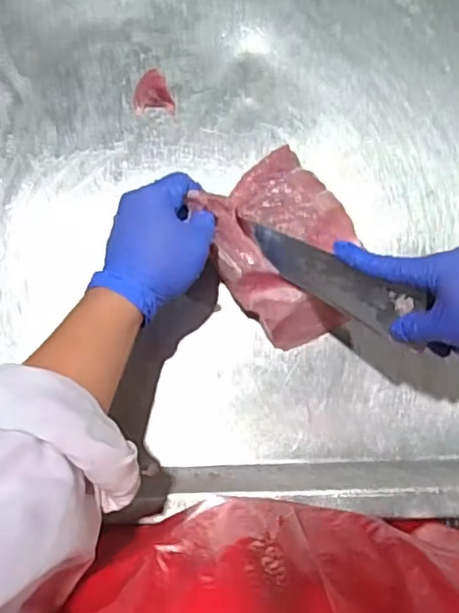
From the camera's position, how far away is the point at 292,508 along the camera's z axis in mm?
408

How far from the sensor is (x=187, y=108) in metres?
0.609

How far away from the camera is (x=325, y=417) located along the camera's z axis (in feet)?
1.848

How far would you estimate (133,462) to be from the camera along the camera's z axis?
38.2cm

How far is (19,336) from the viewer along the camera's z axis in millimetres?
576

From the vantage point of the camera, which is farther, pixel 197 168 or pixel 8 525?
pixel 197 168

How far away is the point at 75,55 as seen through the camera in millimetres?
617

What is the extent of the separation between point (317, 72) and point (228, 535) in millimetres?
456

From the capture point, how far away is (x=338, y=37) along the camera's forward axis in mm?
618

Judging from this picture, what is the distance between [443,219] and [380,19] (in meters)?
0.203

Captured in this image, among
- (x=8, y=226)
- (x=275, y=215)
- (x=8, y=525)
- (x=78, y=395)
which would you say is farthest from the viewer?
(x=8, y=226)

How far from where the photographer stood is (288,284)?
0.529 metres

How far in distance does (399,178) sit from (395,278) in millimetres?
175

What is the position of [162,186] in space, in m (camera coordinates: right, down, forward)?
(-0.053, -0.093, 0.484)

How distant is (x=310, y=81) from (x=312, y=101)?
0.019 m

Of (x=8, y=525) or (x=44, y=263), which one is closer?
(x=8, y=525)

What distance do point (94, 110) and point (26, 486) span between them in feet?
1.329

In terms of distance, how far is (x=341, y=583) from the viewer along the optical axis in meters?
0.304

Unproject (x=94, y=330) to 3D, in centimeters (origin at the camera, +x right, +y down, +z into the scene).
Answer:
(-9.4, 1.7, 41.6)

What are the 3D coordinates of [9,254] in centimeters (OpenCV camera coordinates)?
(-21.5, -5.0, 58.7)

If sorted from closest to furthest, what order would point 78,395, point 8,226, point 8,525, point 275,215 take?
point 8,525 < point 78,395 < point 275,215 < point 8,226

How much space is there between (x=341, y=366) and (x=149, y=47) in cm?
36.2

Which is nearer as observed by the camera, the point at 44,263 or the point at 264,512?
the point at 264,512
